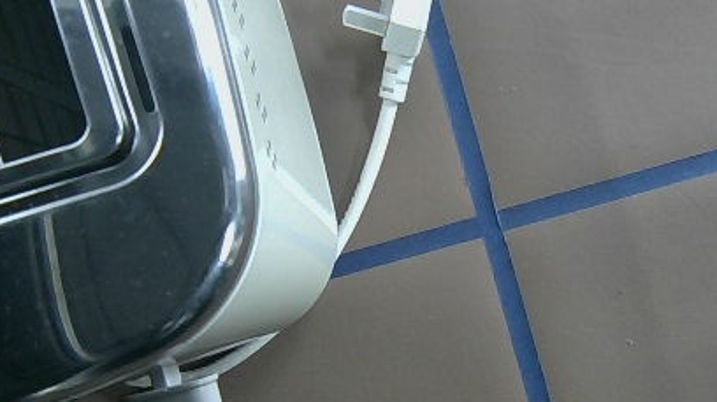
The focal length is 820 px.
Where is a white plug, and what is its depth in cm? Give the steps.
Location: (399, 21)
Edge pixels: (345, 25), (422, 38)
Size in the image = √((422 − 345)² + (38 − 25)²) = 78 px
Actual size ≈ 3.3 cm
Depth = focal length × actual size ÷ size in the image = 820 × 3.3 ÷ 78 = 34.7 cm
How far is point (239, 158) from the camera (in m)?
0.191
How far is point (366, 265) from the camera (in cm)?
36.9
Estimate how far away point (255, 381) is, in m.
0.369
